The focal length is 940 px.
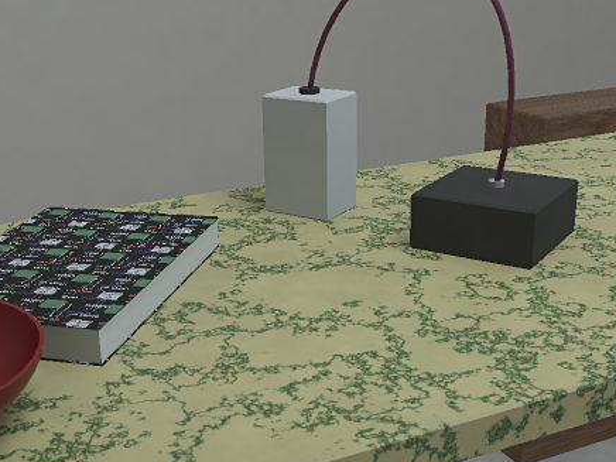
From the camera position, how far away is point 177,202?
0.99m

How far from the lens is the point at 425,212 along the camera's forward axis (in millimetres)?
823

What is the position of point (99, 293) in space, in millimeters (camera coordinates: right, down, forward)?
(-152, 45, 678)

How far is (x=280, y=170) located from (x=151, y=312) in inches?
10.54

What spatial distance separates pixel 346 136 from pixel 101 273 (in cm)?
31.1

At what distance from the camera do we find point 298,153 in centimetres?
91.2

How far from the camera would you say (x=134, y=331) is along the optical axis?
678mm

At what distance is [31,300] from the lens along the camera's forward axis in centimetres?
66.7

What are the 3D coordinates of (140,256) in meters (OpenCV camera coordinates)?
(-0.135, 0.020, 0.751)

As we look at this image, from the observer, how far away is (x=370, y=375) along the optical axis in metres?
0.61

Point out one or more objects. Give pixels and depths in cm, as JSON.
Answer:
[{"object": "book", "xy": [85, 274], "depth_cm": 71.4}]

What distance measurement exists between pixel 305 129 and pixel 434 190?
14.6cm

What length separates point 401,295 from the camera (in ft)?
2.42

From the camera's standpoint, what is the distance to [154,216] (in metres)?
0.85
